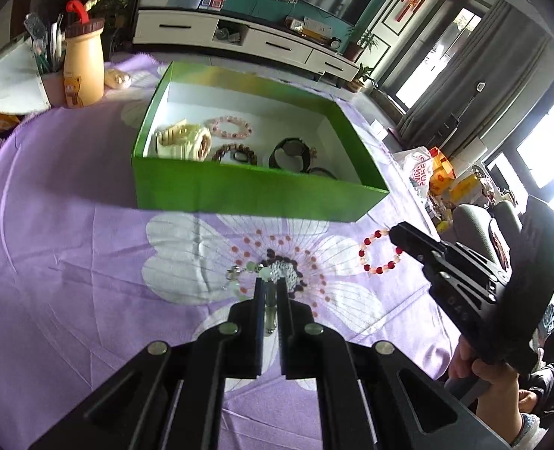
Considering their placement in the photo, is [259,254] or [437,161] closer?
[259,254]

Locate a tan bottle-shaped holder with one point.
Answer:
(83, 70)

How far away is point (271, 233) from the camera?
24.5cm

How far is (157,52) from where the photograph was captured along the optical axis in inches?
45.88

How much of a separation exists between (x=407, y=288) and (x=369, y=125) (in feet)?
1.508

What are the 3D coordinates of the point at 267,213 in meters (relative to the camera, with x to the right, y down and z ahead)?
(-0.010, -0.012, 0.248)

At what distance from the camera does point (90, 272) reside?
145 millimetres

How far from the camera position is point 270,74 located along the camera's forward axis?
1.552 meters

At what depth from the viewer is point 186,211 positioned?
216 millimetres

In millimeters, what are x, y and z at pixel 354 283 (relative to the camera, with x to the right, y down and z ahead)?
(93, 70, 257)

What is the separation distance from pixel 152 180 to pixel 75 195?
0.346ft

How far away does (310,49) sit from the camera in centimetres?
151.3

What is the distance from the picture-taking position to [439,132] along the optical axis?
155.1 centimetres

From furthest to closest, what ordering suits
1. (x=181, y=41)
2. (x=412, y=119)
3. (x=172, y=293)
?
1. (x=412, y=119)
2. (x=181, y=41)
3. (x=172, y=293)

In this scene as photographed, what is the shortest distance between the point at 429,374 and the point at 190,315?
0.337 metres

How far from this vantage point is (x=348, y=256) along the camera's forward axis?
274 millimetres

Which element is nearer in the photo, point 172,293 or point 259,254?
point 172,293

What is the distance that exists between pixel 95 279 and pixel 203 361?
0.511 ft
